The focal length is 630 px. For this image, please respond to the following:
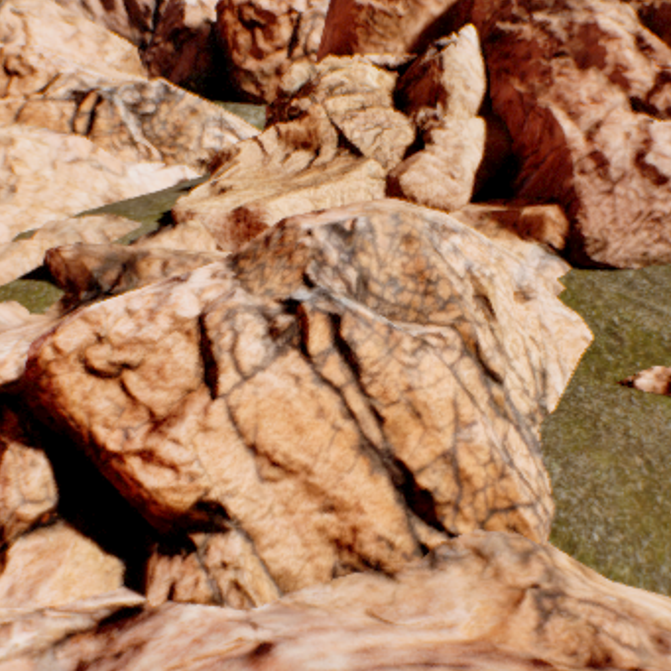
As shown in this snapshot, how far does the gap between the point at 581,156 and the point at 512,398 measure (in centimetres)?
535

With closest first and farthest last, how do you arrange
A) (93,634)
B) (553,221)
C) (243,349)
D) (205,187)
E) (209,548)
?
1. (93,634)
2. (209,548)
3. (243,349)
4. (553,221)
5. (205,187)

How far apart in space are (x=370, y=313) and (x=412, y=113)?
818 centimetres

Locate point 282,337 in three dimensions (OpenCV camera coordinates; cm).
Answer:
(-56, 4, 677)

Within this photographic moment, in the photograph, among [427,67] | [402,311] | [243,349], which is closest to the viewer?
[243,349]

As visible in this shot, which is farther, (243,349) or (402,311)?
(402,311)

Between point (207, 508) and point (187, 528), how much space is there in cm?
37

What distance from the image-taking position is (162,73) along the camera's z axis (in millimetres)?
76581

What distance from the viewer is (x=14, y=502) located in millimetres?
6554

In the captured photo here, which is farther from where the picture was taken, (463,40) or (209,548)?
(463,40)

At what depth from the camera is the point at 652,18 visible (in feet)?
40.2

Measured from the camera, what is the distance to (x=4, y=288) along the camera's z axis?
10.7 meters

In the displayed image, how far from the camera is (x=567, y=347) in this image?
9.35 metres

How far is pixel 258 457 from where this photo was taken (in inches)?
255

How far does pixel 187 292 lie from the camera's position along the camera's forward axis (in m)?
7.14

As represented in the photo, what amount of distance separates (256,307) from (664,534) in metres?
5.52

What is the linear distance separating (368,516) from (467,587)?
1.26m

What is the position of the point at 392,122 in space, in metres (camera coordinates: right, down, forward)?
(1.22, -4.41, 13.55)

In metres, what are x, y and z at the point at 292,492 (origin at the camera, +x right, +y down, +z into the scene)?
(-0.45, 1.69, 6.58)

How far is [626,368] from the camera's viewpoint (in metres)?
9.15

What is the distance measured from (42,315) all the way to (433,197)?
717 cm

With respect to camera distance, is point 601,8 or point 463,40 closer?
point 601,8

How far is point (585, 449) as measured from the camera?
8.22m
